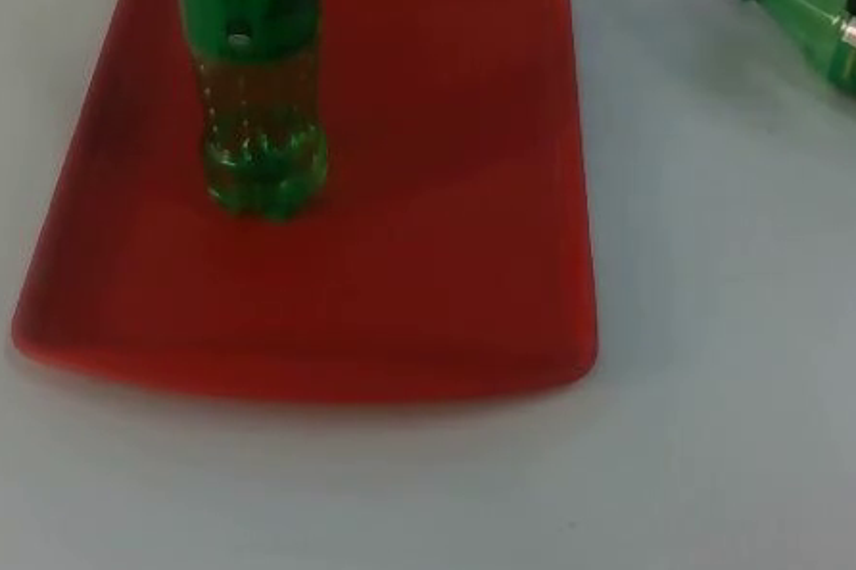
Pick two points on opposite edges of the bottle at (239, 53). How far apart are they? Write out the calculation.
True span ≈ 5.4 cm
Opposite edges: (192, 55), (317, 51)
Span in pixels = √((317 - 192)² + (55 - 51)²) = 125 px
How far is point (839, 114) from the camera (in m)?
0.624
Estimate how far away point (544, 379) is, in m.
0.492
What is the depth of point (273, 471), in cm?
48.0
